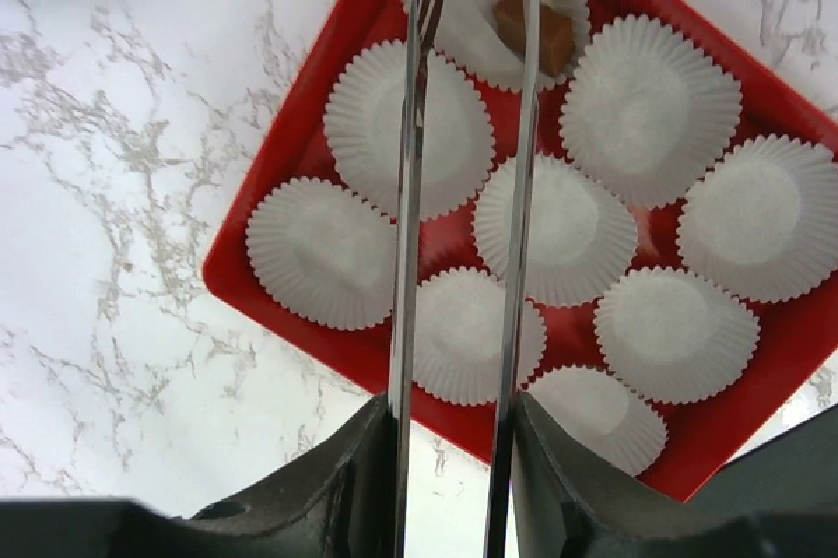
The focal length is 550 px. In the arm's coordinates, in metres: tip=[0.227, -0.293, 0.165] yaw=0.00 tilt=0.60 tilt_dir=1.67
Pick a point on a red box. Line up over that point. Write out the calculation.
Red box: pixel (803, 329)
Where the gripper would land: (470, 305)
Offset right in the image ≈ 0.156 m
Offset up in the image ≈ -0.008 m
Image right, in the arm's axes = (cos(yaw), sin(yaw)) = (cos(0.00), sin(0.00)) = (1.000, 0.000)
Image up, in the arm's axes = (-sin(yaw), cos(yaw)) = (0.000, 1.000)
Move = offset right × image right + offset up × image up = 0.156 × (1.000, 0.000) + (-0.008) × (0.000, 1.000) = (0.156, -0.008) m
New position = tip + move = (0.227, -0.293) + (0.156, -0.008) = (0.383, -0.301) m
Length of the move = √(0.156² + (-0.008)²) = 0.156 m
Already lined up (within 0.02 m)? 0.156 ≥ 0.02, so no
